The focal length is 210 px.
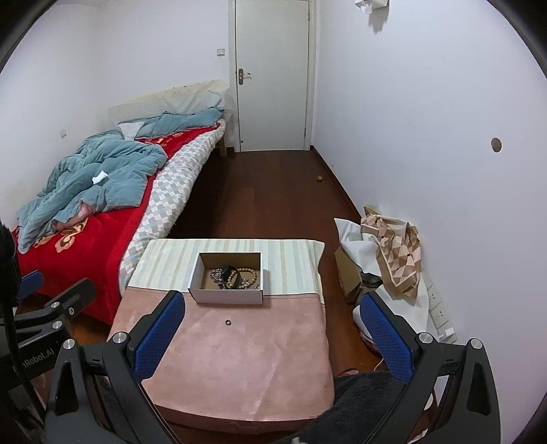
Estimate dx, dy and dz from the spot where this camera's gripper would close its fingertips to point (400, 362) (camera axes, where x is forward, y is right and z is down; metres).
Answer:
(-0.065, 0.053, 0.018)

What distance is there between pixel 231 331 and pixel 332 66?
209.9 centimetres

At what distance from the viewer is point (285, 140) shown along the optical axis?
7.989ft

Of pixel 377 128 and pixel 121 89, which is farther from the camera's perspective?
pixel 121 89

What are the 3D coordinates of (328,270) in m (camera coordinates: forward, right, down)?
(1.165, 0.325, 0.217)

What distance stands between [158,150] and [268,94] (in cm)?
157.8

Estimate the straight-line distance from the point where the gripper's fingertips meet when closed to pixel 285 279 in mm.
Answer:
466

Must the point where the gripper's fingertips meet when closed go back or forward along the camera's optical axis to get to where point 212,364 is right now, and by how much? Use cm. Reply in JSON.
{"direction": "forward", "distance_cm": 26.9}

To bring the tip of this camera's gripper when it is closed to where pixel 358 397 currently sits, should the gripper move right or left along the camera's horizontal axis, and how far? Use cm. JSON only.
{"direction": "right", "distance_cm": 17.3}

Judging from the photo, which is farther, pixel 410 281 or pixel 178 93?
pixel 178 93

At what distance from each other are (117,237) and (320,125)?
2.158 metres

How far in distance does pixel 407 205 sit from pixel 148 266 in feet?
3.659

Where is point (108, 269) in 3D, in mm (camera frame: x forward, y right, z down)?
(524, -529, 120)

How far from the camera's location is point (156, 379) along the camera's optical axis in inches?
13.72

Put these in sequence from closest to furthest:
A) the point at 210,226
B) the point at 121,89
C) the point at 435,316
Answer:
the point at 435,316 → the point at 210,226 → the point at 121,89

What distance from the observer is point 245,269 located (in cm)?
60.0

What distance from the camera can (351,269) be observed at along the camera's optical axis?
0.941 m

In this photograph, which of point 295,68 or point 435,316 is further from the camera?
point 295,68

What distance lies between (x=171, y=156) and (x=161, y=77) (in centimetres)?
146.9

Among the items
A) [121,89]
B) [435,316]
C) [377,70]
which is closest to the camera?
[435,316]

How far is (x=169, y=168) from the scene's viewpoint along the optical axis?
104.8 cm

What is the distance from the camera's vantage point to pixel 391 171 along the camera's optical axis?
0.963 m

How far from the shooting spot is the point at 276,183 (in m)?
1.881

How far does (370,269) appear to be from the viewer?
35.25 inches

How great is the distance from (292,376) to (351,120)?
5.190 feet

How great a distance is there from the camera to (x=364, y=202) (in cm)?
133.9

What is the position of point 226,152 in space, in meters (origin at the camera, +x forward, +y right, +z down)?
(2.462, -0.563, -0.993)
